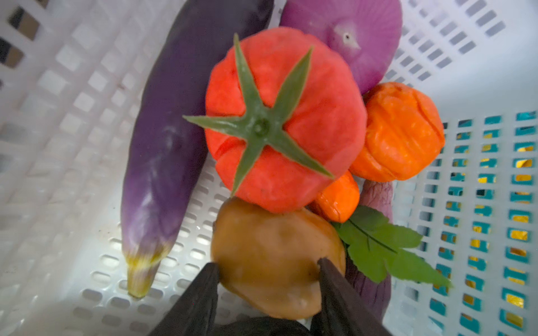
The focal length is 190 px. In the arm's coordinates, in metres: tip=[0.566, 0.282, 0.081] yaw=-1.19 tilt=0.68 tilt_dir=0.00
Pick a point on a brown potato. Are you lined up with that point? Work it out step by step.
Brown potato: at (276, 259)
Where the gripper would land if lowered vertically: (263, 270)
Error right in the image ≈ 0.003 m
Error up in the image ≈ 0.008 m
Image right, in the arm's axes = (cos(yaw), sin(yaw)) = (cos(-1.19), sin(-1.19)) = (0.372, -0.928)
Image up, in the arm's axes = (-sin(yaw), cos(yaw)) = (0.928, 0.372)
Move = error right * image right + error up * image up = 0.003 * (0.372, -0.928) + 0.008 * (0.928, 0.372) = (0.009, 0.000) m
New position = tip + move = (0.566, 0.282) + (0.009, 0.000) = (0.575, 0.282) m
Distance to move = sqrt(0.009^2 + 0.000^2) = 0.009 m
Lined up (within 0.02 m)? 0.009 < 0.02, so yes
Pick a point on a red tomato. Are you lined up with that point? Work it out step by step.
Red tomato: at (285, 116)
Where the gripper would land if lowered vertically: (263, 270)
Error right in the image ≈ -0.004 m
Error up in the image ≈ 0.061 m
Image right, in the arm's axes = (cos(yaw), sin(yaw)) = (cos(-1.19), sin(-1.19)) = (0.372, -0.928)
Image up, in the arm's axes = (-sin(yaw), cos(yaw)) = (0.928, 0.372)
Move = error right * image right + error up * image up = -0.004 * (0.372, -0.928) + 0.061 * (0.928, 0.372) = (0.055, 0.026) m
New position = tip + move = (0.566, 0.282) + (0.055, 0.026) = (0.621, 0.308) m
Distance to move = sqrt(0.055^2 + 0.026^2) = 0.061 m
Lined up (within 0.02 m)? 0.061 >= 0.02, so no
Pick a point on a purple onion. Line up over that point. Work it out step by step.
Purple onion: at (349, 38)
Where the gripper would land if lowered vertically: (263, 270)
Error right in the image ≈ 0.041 m
Error up in the image ≈ 0.112 m
Image right, in the arm's axes = (cos(yaw), sin(yaw)) = (cos(-1.19), sin(-1.19)) = (0.372, -0.928)
Image up, in the arm's axes = (-sin(yaw), cos(yaw)) = (0.928, 0.372)
Move = error right * image right + error up * image up = 0.041 * (0.372, -0.928) + 0.112 * (0.928, 0.372) = (0.119, 0.004) m
New position = tip + move = (0.566, 0.282) + (0.119, 0.004) = (0.685, 0.286) m
Distance to move = sqrt(0.119^2 + 0.004^2) = 0.119 m
Lined up already (within 0.02 m)? 0.119 >= 0.02, so no
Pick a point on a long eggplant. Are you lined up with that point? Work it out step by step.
Long eggplant: at (174, 139)
Where the gripper would land if lowered vertically: (263, 270)
Error right in the image ≈ -0.045 m
Error up in the image ≈ 0.062 m
Image right, in the arm's axes = (cos(yaw), sin(yaw)) = (cos(-1.19), sin(-1.19)) = (0.372, -0.928)
Image up, in the arm's axes = (-sin(yaw), cos(yaw)) = (0.928, 0.372)
Move = error right * image right + error up * image up = -0.045 * (0.372, -0.928) + 0.062 * (0.928, 0.372) = (0.041, 0.065) m
New position = tip + move = (0.566, 0.282) + (0.041, 0.065) = (0.607, 0.347) m
Distance to move = sqrt(0.041^2 + 0.065^2) = 0.077 m
Lined up (within 0.02 m)? 0.077 >= 0.02, so no
